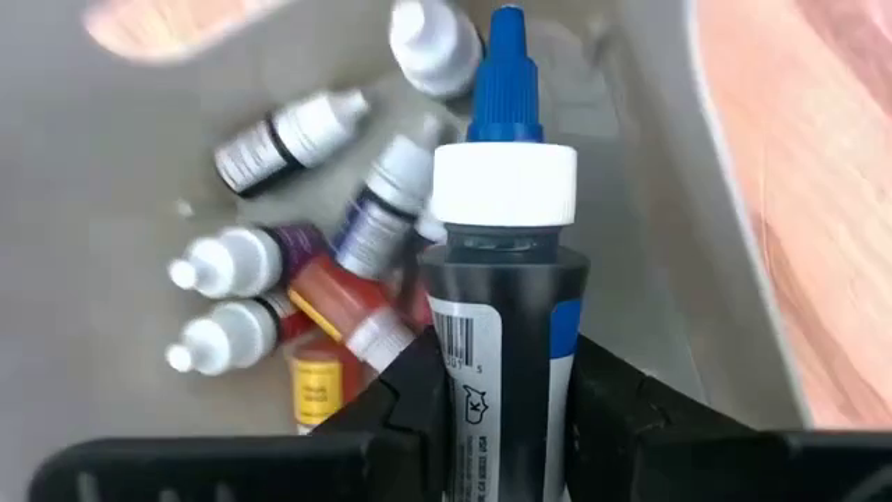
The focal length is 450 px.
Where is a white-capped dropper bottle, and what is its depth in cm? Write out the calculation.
Position in the image: (296, 138)
Edges: (280, 111), (308, 167)
Apparent size = √((308 - 280)² + (167 - 111)²) = 63 px
Real size ≈ 1.8 cm
Depth = focal length × real size / apparent size = 450 × 1.8 / 63 = 12.9 cm
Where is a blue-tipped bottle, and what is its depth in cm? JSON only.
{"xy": [503, 276], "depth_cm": 7.2}
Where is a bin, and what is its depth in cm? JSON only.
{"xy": [116, 123], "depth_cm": 16.1}
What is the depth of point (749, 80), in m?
0.108
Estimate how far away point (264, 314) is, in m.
0.122
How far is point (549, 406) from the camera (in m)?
0.076
